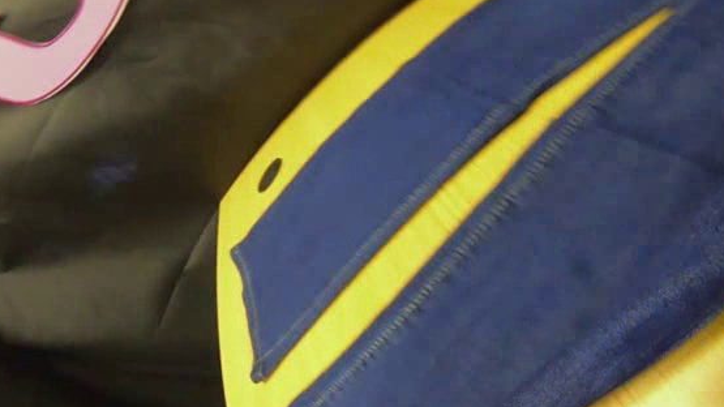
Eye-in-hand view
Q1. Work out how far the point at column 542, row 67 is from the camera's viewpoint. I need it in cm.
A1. 26cm

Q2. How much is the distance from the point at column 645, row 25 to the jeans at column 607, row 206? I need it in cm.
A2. 17cm

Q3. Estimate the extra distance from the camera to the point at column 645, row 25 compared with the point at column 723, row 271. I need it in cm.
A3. 11cm

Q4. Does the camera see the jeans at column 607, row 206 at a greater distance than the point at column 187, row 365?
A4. No

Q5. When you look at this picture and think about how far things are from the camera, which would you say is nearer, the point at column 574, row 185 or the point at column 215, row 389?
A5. The point at column 574, row 185

